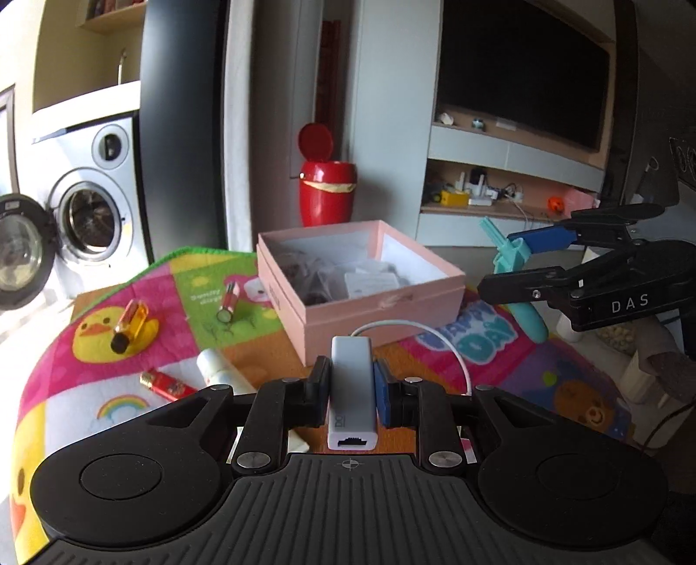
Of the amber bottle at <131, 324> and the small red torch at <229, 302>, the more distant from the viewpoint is the small red torch.
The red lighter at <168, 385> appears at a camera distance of 26 centimetres.
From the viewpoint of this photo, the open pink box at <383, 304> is 32 centimetres away.
